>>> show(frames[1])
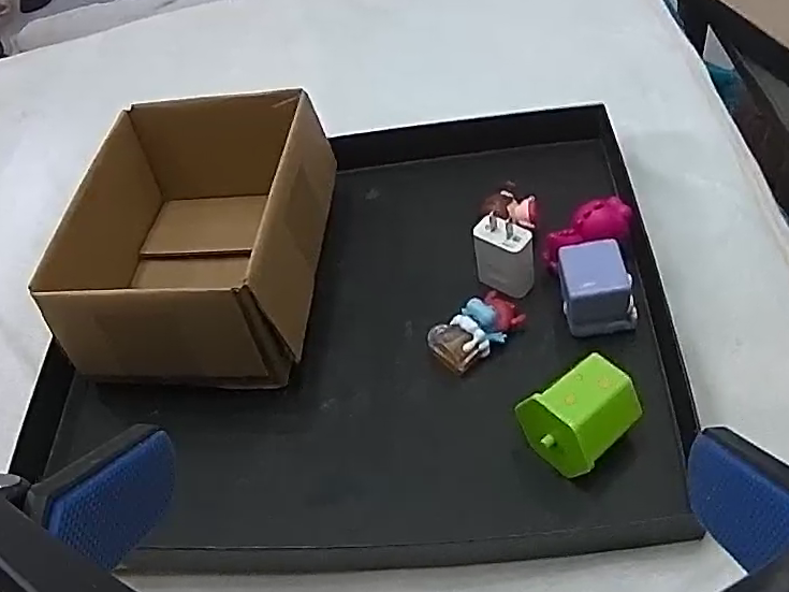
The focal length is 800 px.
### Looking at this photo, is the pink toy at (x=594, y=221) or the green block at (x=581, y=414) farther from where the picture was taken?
pink toy

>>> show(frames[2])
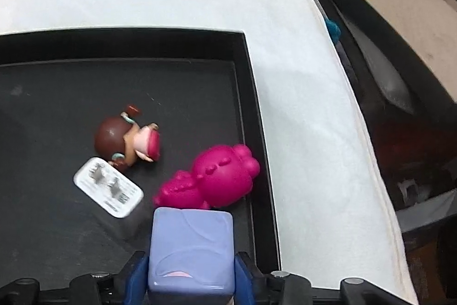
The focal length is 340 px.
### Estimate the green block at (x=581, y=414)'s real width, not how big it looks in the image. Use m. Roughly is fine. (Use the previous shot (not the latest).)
0.06

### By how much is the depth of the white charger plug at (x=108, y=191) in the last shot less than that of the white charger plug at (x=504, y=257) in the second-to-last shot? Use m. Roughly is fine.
0.33

